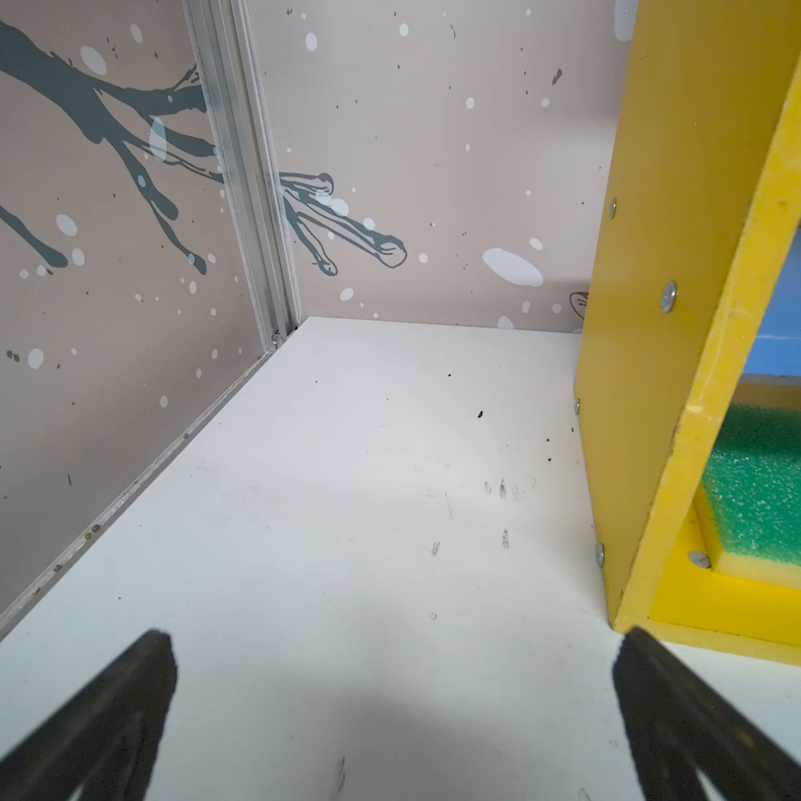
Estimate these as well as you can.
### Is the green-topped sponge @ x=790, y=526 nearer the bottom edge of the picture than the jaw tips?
no

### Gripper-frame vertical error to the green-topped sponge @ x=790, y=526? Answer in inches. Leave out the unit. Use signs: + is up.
-2.3

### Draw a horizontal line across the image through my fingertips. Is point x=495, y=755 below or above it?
below

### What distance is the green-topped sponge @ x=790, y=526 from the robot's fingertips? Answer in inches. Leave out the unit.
8.6

